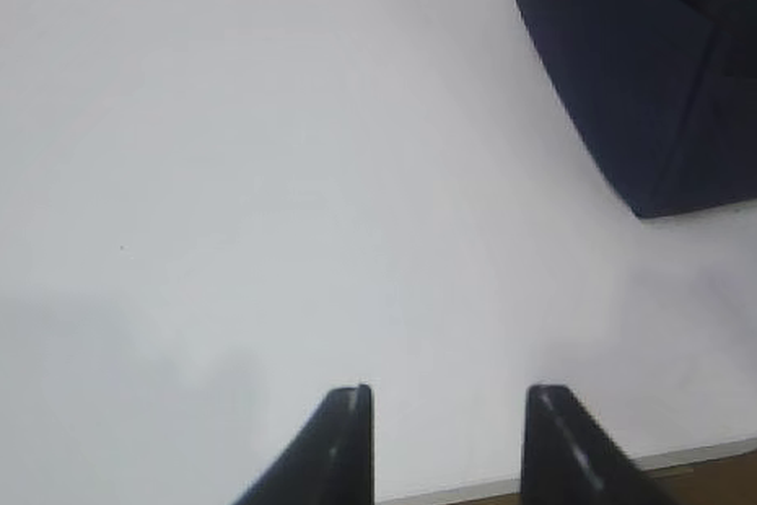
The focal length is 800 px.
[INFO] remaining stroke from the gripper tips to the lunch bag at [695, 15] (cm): 23.1
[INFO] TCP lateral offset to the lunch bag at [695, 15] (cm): right: 10.1
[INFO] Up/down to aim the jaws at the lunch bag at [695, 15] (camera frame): up
